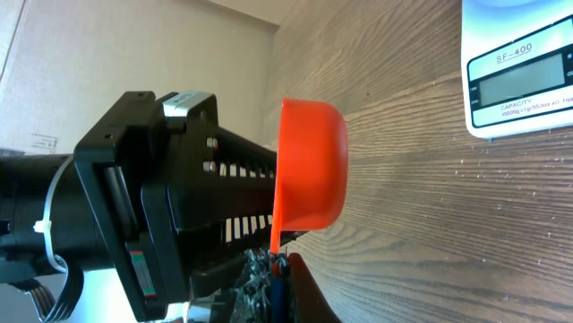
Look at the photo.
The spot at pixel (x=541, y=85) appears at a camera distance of 18 cm.
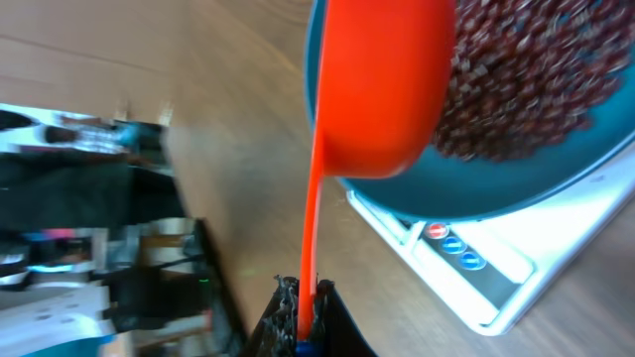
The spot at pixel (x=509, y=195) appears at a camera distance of 13 cm.
